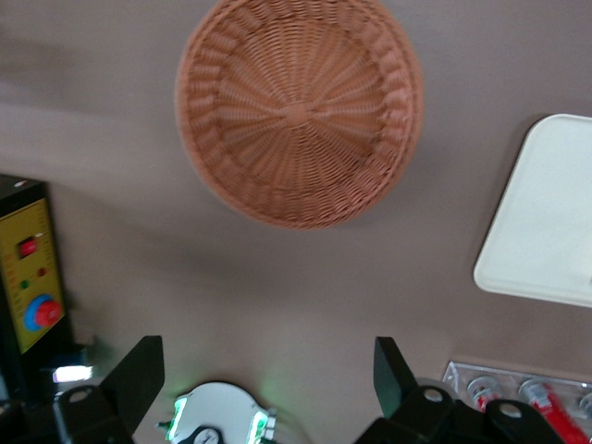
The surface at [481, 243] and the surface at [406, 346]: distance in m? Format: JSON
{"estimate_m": 0.222}

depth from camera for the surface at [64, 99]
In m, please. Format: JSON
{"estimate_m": 0.502}

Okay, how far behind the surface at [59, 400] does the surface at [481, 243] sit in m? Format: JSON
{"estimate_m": 0.428}

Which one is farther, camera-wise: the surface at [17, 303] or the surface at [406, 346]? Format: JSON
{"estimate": "surface at [406, 346]"}

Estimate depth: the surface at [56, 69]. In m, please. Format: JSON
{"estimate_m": 0.486}

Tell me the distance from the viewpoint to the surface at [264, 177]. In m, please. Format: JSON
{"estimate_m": 0.506}

